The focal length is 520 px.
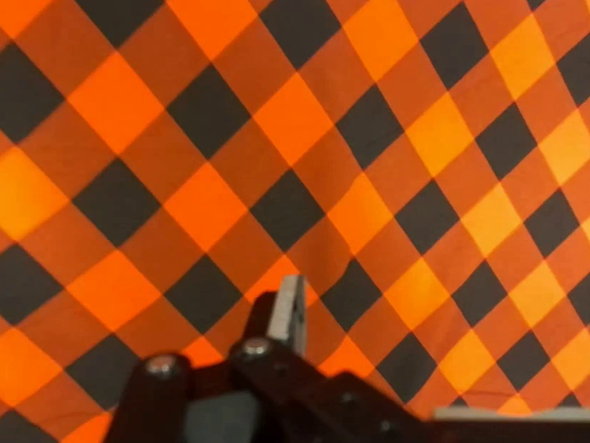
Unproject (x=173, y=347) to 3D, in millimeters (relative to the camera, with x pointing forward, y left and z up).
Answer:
(362, 81, -85)

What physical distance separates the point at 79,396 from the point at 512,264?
0.322 meters

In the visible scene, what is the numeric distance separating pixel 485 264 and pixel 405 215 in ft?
0.260

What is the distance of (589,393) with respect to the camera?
0.441m

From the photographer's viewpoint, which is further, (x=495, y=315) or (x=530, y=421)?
(x=495, y=315)

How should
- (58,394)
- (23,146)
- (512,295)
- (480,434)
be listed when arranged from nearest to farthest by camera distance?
(480,434)
(23,146)
(58,394)
(512,295)

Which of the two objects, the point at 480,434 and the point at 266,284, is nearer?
the point at 480,434

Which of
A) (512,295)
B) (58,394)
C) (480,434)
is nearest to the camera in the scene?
(480,434)

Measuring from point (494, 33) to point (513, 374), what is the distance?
27.0cm

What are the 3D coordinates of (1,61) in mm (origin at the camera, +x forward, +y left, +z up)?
(309, 159, 87)

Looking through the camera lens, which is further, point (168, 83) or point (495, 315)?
point (495, 315)

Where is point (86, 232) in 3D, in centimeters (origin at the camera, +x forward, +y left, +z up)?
(33.7, 12.7, -0.7)

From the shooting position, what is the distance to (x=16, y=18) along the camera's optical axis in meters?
0.305

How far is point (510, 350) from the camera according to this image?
41.2 cm

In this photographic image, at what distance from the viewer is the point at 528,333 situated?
411mm

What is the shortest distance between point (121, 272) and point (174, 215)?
0.162 feet

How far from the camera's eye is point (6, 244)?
0.332m

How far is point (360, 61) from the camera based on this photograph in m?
0.336

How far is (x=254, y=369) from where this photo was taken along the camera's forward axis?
109mm

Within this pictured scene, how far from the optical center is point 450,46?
0.342 m

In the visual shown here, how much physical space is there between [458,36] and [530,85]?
0.066 m

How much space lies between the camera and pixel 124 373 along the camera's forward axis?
361mm

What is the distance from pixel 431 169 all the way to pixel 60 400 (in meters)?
0.292
